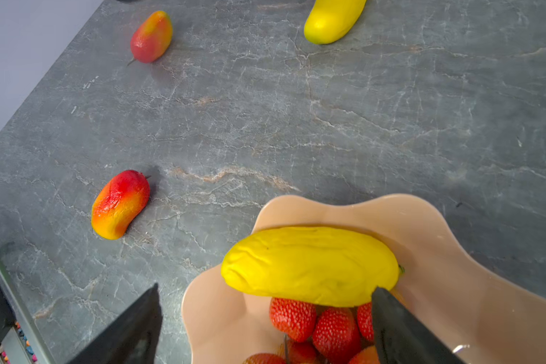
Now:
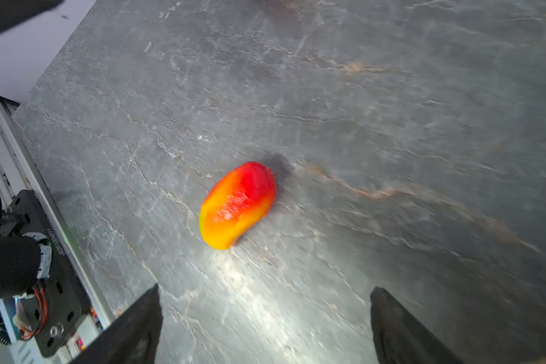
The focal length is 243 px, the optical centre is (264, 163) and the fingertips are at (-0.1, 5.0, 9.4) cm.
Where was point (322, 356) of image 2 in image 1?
[179, 297]
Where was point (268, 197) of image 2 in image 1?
[139, 191]
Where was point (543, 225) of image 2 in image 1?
[299, 173]
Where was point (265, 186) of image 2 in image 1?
[136, 184]
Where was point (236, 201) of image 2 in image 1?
[112, 195]
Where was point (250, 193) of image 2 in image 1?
[122, 189]
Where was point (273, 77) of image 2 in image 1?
[155, 115]
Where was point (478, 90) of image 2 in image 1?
[268, 102]
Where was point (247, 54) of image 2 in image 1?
[140, 103]
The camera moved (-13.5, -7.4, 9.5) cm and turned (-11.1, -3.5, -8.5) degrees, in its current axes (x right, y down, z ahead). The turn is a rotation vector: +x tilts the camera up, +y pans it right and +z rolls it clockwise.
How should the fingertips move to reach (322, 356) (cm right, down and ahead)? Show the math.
Match in image 1: (179, 297)
Lens distortion: small
Corrected for the turn = (179, 297) rotated by (11.1, 3.5, 8.5) degrees = (187, 228)
Disparity in x = 187 − 322 = -135 px
Pixels from centre = 187 − 264 = -77 px
Depth = (focal length × move right − pixels from centre × move ahead) ÷ disparity = (243 × (-13.5) − (-77) × 9.5) ÷ (-135) = (-3280.5 − (-731.5)) ÷ (-135) = -2549 ÷ (-135) = 18.9 cm
Right of the camera ≈ 4.5 cm
Down from the camera ≈ 14.0 cm
Offset = (right, down, depth) − fingertips = (4.5, 14.0, 18.9) − (-0.1, 5.0, 9.4) = (4.6, 9.0, 9.5) cm
Between the fingers? no
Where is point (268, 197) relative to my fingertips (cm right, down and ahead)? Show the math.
Match in image 1: (139, 191)
Lens distortion: small
Corrected for the turn = (139, 191) rotated by (11.1, 3.5, 8.5) degrees = (158, 127)
Disparity in x = 158 − 268 = -110 px
Pixels from centre = 158 − 264 = -106 px
Depth = (focal length × move right − pixels from centre × move ahead) ÷ disparity = (243 × (-13.5) − (-106) × 9.5) ÷ (-110) = (-3280.5 − (-1007)) ÷ (-110) = -2273.5 ÷ (-110) = 20.7 cm
Right of the camera ≈ 0.3 cm
Down from the camera ≈ 2.6 cm
Offset = (right, down, depth) − fingertips = (0.3, 2.6, 20.7) − (-0.1, 5.0, 9.4) = (0.4, -2.4, 11.3) cm
Between the fingers? no
